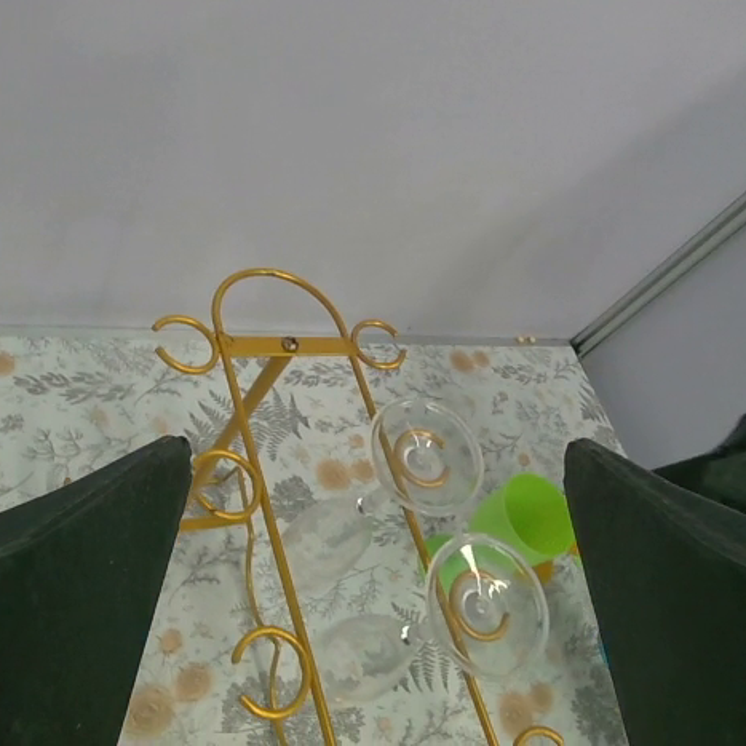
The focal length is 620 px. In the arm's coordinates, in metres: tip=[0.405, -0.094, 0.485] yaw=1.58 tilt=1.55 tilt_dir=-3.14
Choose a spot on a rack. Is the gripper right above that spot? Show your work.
Rack: pixel (280, 350)
Where the gripper would land: (92, 732)
Gap right in the picture: about 0.011 m
Gap up in the picture: about 0.138 m
Picture right, in the arm's axes = (cos(yaw), sin(yaw)) = (cos(1.58), sin(1.58)) = (-0.009, 1.000)
Picture up, in the arm's axes = (-sin(yaw), cos(yaw)) = (-1.000, -0.009)
Move = gap right * picture right + gap up * picture up = 0.011 * (-0.009, 1.000) + 0.138 * (-1.000, -0.009) = (-0.138, 0.010) m
Target = tip + move = (0.405, -0.094) + (-0.138, 0.010) = (0.267, -0.084) m
Distance to move = sqrt((-0.138)^2 + 0.010^2) = 0.138 m
Lined up (within 0.02 m)? 0.138 >= 0.02, so no
